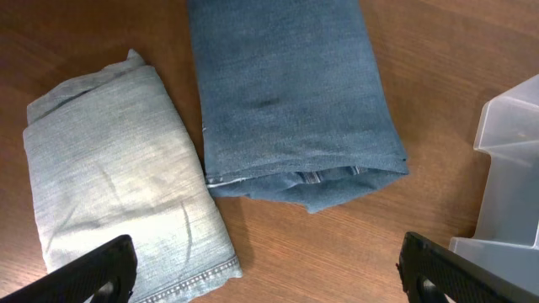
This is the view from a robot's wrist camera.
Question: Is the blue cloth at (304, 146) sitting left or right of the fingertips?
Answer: Right.

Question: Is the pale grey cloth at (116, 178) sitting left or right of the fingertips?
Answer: Left.

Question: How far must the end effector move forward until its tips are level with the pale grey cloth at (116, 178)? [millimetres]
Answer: 155 millimetres.

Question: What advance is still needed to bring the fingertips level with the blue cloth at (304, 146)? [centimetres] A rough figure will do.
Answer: 16 centimetres.

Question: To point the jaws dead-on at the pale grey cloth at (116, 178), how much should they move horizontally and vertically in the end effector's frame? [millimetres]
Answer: 149 millimetres left; 67 millimetres down.

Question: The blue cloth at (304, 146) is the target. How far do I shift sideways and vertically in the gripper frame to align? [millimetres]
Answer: 32 millimetres right; 33 millimetres down.

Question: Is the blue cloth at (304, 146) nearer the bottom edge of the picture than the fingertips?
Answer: No.

